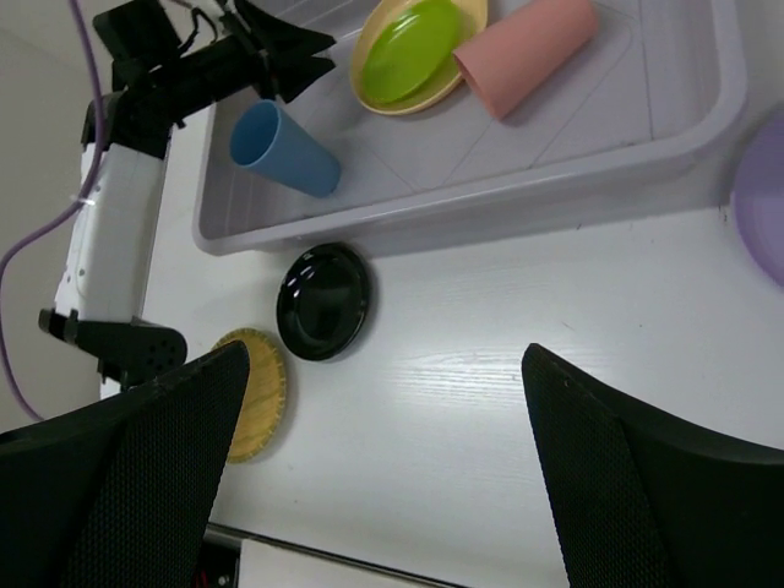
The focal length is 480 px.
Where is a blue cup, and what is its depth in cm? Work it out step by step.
Pixel: (295, 165)
Opposite edges: (240, 118), (325, 196)
Size in the image = √((325 - 240)² + (196 - 118)²) = 115 px
Real size ≈ 14.0 cm
Depth = focal length · real size / size in the image = 480 · 14.0 / 115 = 58.4 cm
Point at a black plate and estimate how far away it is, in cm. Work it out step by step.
Pixel: (325, 288)
Opposite edges: (290, 351), (355, 254)
Size in the image = √((355 - 290)² + (351 - 254)²) = 117 px
Real size ≈ 15.0 cm
Depth = focal length · real size / size in the image = 480 · 15.0 / 117 = 61.5 cm
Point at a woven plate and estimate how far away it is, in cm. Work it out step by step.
Pixel: (265, 392)
Opposite edges: (245, 328), (260, 451)
Size in the image = √((260 - 245)² + (451 - 328)²) = 124 px
Real size ≈ 16.5 cm
Depth = focal length · real size / size in the image = 480 · 16.5 / 124 = 63.9 cm
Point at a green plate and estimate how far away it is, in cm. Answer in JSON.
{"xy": [412, 48], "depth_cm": 61.7}
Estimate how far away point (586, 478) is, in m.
0.097
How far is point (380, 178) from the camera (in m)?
0.609
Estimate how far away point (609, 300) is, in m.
0.438
